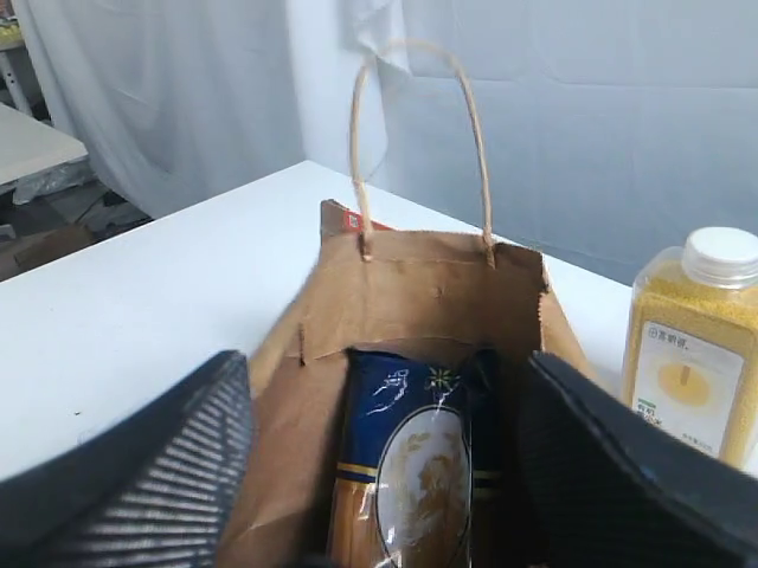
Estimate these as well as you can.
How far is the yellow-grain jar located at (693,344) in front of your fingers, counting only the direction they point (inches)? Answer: About 8.7 in along the axis.
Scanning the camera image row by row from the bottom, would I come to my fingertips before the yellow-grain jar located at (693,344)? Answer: Yes.
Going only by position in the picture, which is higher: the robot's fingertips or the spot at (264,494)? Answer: In the picture, the robot's fingertips appear higher than the spot at (264,494).
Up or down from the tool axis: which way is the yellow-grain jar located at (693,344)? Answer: Move down.
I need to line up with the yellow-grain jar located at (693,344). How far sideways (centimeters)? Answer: I'd say 19.6 cm to the right.
